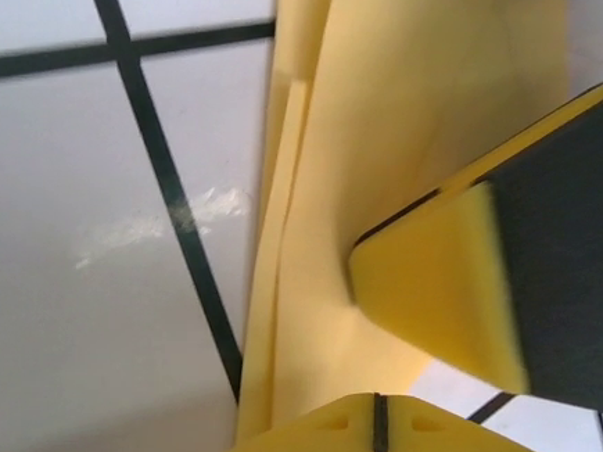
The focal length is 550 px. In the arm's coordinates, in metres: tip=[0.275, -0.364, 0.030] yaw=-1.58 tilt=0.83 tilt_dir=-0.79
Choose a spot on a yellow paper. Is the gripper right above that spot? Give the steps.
Yellow paper: pixel (441, 60)
Where the gripper would land: (319, 401)
Error right in the picture ~ 0.033 m
Error up in the picture ~ 0.078 m
Picture right, in the arm's axes = (cos(yaw), sin(yaw)) = (cos(-1.58), sin(-1.58)) = (-0.009, -1.000)
Picture up, in the arm's axes = (-sin(yaw), cos(yaw)) = (1.000, -0.009)
Move = error right * picture right + error up * picture up = 0.033 * (-0.009, -1.000) + 0.078 * (1.000, -0.009) = (0.078, -0.034) m
New position = tip + move = (0.275, -0.364) + (0.078, -0.034) = (0.353, -0.398) m
Length of the move = sqrt(0.078**2 + (-0.034)**2) = 0.085 m
Lined up (within 0.02 m)? 0.085 >= 0.02, so no
